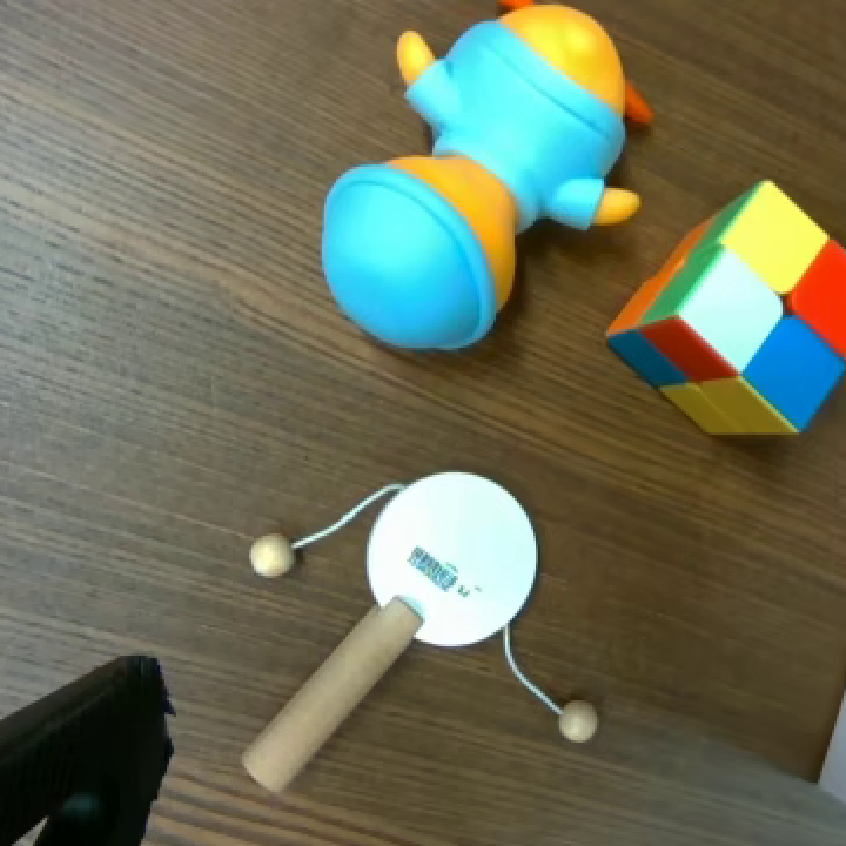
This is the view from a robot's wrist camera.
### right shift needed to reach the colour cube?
Yes.

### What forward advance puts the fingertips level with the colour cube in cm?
12.2cm.

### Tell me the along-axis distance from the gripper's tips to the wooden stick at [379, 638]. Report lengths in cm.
9.2cm.

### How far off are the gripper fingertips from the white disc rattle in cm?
12.8cm.

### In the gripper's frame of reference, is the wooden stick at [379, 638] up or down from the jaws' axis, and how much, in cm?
Down 7.3cm.

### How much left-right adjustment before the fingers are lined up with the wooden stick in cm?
Left 4.2cm.

